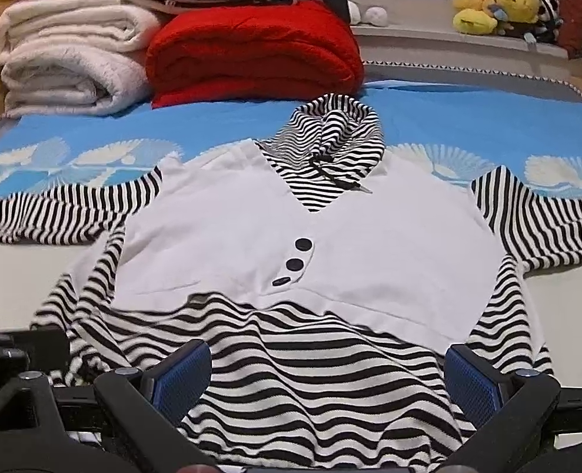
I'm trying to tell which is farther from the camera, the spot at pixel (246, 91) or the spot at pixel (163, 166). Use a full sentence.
Between the spot at pixel (246, 91) and the spot at pixel (163, 166), the more distant from the lens is the spot at pixel (246, 91).

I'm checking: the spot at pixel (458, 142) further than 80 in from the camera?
No.

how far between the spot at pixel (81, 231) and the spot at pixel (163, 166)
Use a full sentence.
Measured in 3D, the distance from the spot at pixel (81, 231) to the spot at pixel (163, 166) is 7.2 in.

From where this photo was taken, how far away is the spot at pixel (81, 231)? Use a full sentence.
The estimated depth of the spot at pixel (81, 231) from the camera is 22.4 in.

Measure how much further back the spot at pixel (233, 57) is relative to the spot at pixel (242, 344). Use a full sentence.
From the camera, the spot at pixel (233, 57) is more distant than the spot at pixel (242, 344) by 26.3 in.

